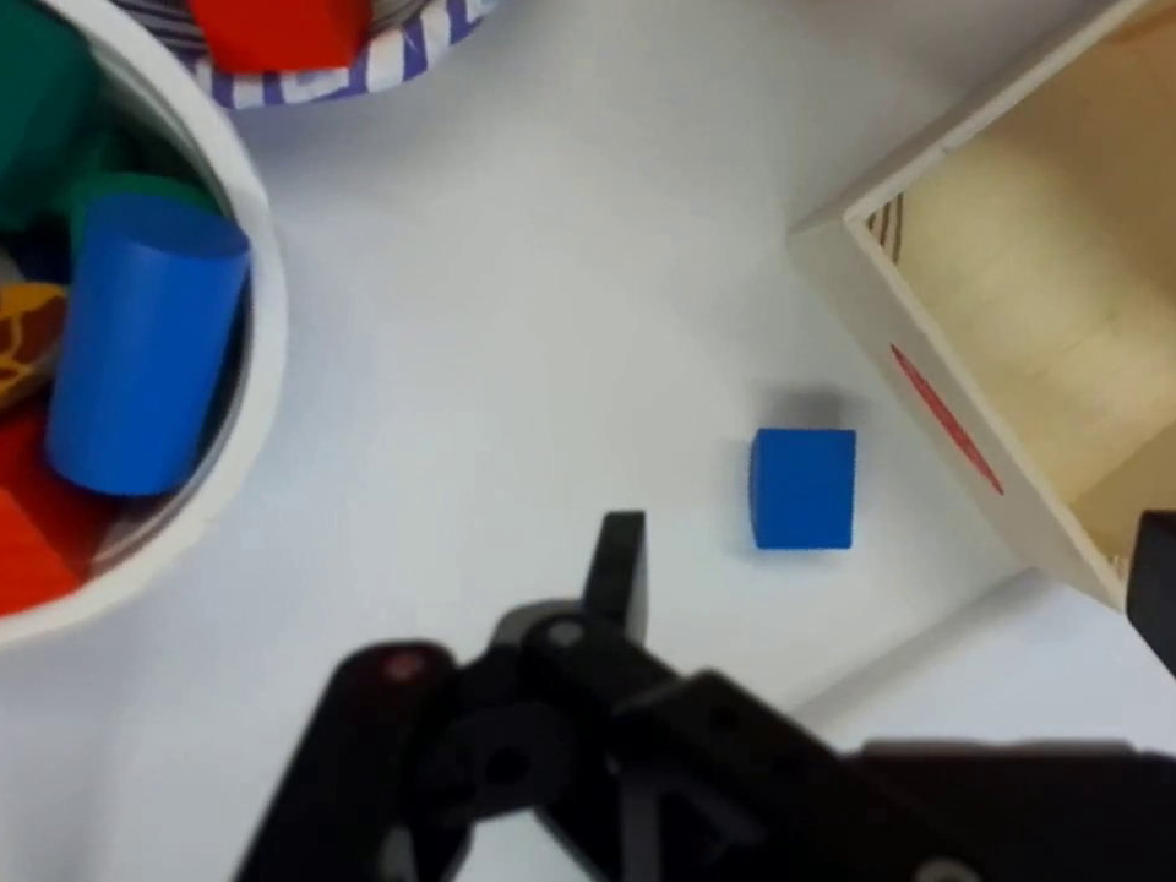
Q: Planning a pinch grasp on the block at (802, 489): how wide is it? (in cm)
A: Around 3.2 cm across.
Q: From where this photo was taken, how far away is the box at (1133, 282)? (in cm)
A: 29.1 cm from the camera.
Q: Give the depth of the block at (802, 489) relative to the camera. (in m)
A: 0.268 m, roughly.
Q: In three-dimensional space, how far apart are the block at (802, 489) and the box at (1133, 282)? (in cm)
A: Looks like 12.9 cm.
